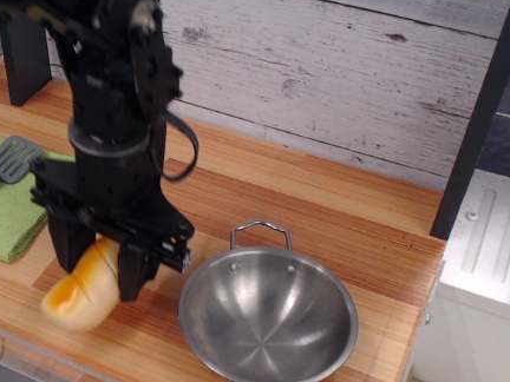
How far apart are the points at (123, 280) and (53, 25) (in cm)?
16.4
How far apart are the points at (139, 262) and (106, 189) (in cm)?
4.5
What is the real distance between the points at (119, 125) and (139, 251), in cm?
7.6
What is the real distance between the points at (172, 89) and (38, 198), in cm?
11.3
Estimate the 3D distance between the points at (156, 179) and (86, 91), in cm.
8.2
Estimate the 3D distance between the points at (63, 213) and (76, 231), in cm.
2.3
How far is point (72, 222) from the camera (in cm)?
40.1
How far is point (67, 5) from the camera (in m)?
0.257
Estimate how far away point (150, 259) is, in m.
0.390
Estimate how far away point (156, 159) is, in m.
0.388
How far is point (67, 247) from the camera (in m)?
0.413
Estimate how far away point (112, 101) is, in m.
0.326
